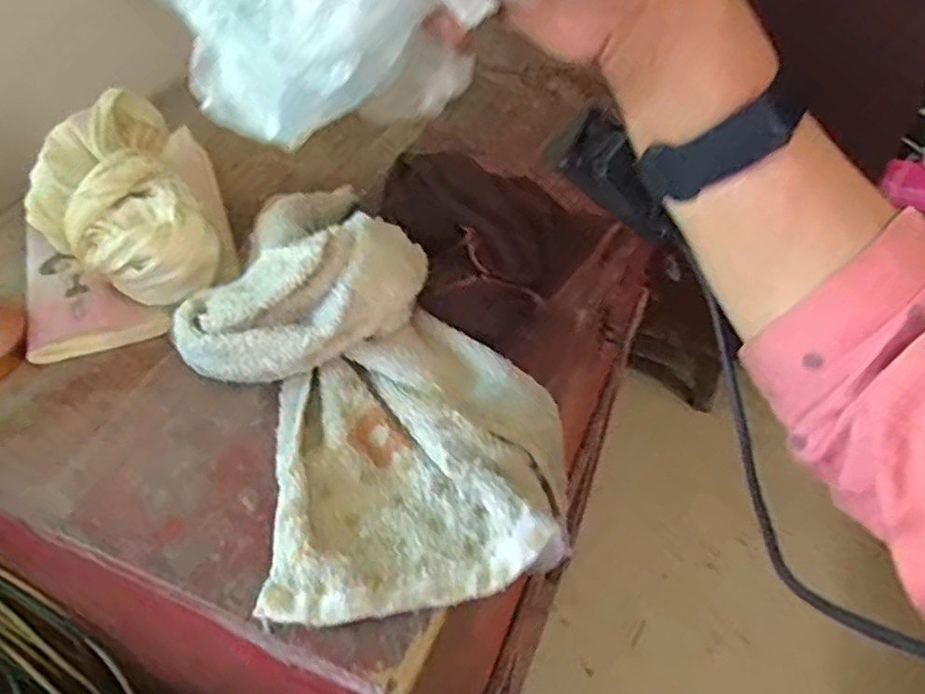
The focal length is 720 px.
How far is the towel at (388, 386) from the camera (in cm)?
41.4
